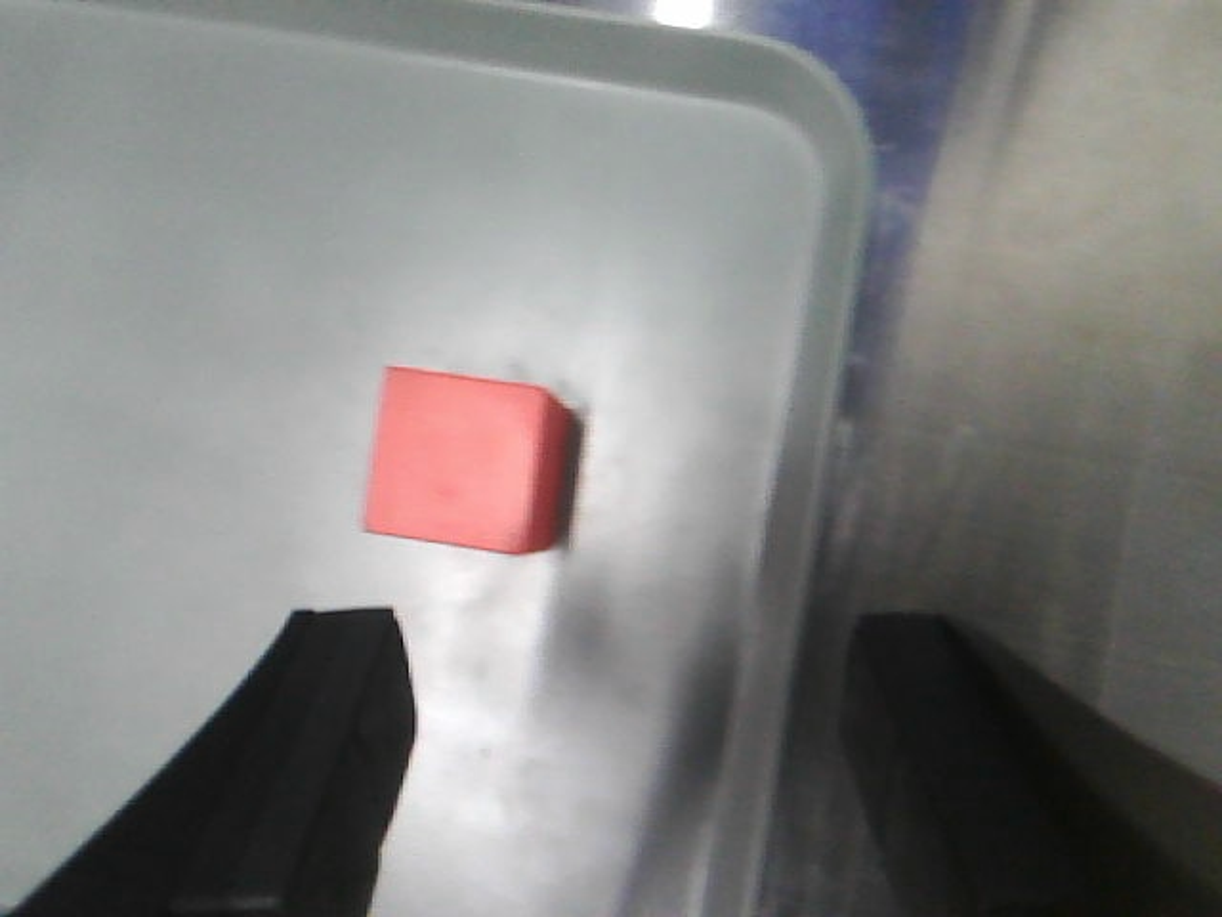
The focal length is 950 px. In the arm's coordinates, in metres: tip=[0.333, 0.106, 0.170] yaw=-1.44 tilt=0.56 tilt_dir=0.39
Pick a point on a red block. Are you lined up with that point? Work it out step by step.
Red block: pixel (468, 449)
Going straight down, the gripper lands at: (677, 632)
Offset right in the picture ≈ -0.040 m
Offset up in the picture ≈ 0.038 m
Picture right, in the arm's axes = (cos(yaw), sin(yaw)) = (cos(-1.44), sin(-1.44)) = (0.130, -0.991)
Picture up, in the arm's axes = (-sin(yaw), cos(yaw)) = (0.991, 0.130)
Move = offset right × picture right + offset up × picture up = -0.040 × (0.130, -0.991) + 0.038 × (0.991, 0.130) = (0.032, 0.045) m
Target = tip + move = (0.333, 0.106) + (0.032, 0.045) = (0.365, 0.151) m
Length of the move = √(0.032² + 0.045²) = 0.055 m
Lined up (within 0.02 m)? 0.055 ≥ 0.02, so no
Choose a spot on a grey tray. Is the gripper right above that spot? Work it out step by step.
Grey tray: pixel (287, 201)
Going straight down, the gripper lands at: (677, 632)
Offset right in the picture ≈ -0.102 m
Offset up in the picture ≈ 0.109 m
Picture right, in the arm's axes = (cos(yaw), sin(yaw)) = (cos(-1.44), sin(-1.44)) = (0.130, -0.991)
Picture up, in the arm's axes = (-sin(yaw), cos(yaw)) = (0.991, 0.130)
Move = offset right × picture right + offset up × picture up = -0.102 × (0.130, -0.991) + 0.109 × (0.991, 0.130) = (0.095, 0.115) m
Target = tip + move = (0.333, 0.106) + (0.095, 0.115) = (0.428, 0.221) m
Length of the move = √(0.095² + 0.115²) = 0.149 m
Lined up (within 0.02 m)? 0.149 ≥ 0.02, so no
